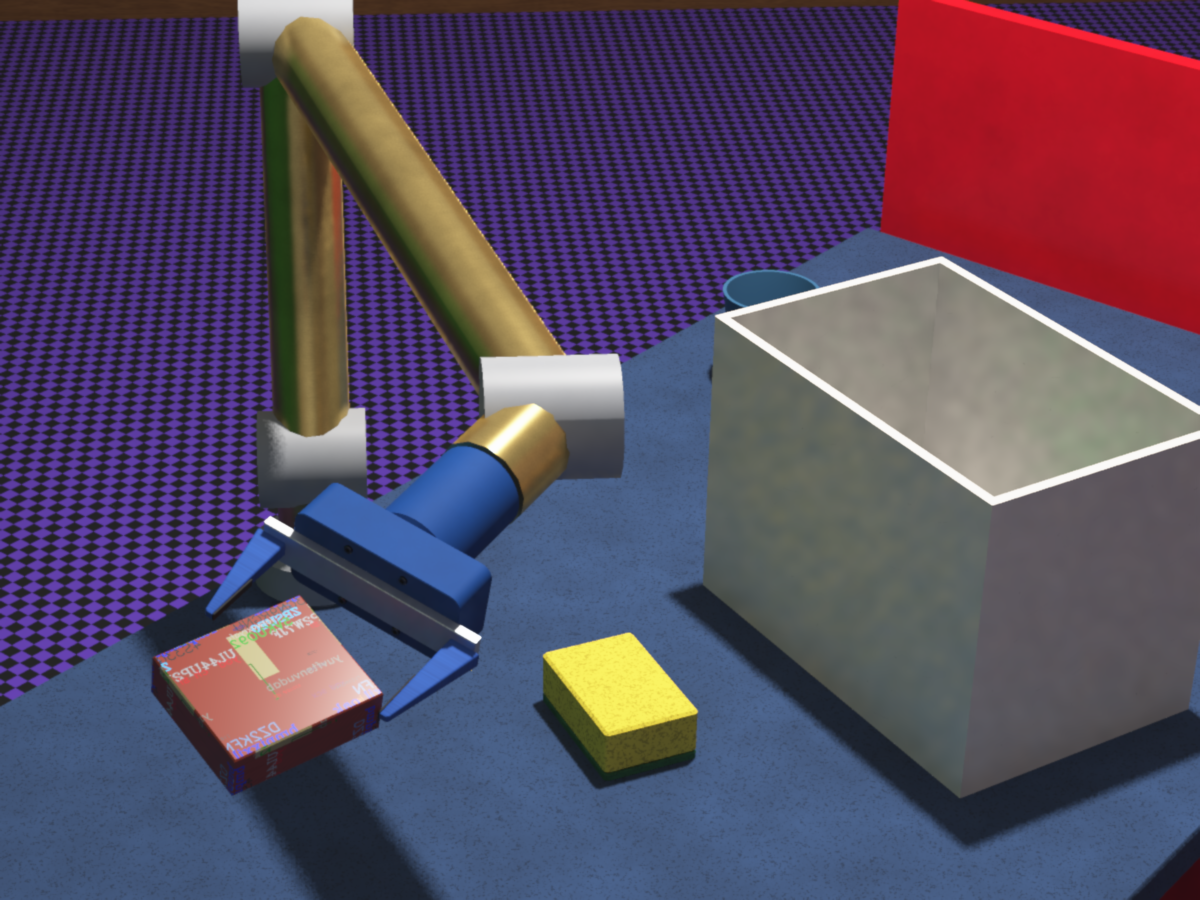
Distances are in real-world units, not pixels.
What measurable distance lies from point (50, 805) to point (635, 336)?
2.193 metres

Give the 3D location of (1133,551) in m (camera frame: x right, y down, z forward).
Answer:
(0.343, 0.065, 1.599)

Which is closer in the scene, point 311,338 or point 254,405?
point 311,338

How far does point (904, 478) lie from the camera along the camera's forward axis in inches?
62.15

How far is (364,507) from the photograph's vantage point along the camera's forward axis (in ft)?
4.220

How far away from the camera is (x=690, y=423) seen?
2.052 metres

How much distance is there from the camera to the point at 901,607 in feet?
5.306

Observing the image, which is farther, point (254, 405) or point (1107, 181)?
point (254, 405)

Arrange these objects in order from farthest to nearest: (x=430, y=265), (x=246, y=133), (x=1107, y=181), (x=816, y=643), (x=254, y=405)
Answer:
(x=246, y=133)
(x=254, y=405)
(x=1107, y=181)
(x=816, y=643)
(x=430, y=265)

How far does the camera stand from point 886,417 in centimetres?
185.2

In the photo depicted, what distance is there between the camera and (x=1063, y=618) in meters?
1.590

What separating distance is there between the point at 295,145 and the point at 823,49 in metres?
3.227

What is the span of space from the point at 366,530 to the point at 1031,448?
658mm

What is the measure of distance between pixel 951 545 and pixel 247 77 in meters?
0.571

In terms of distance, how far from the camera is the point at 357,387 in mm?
3548

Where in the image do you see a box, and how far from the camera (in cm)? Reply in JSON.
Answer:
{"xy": [265, 694], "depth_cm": 120.1}

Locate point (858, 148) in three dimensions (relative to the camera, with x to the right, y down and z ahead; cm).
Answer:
(45.4, -53.0, 437.2)

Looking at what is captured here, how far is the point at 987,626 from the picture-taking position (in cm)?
155.3
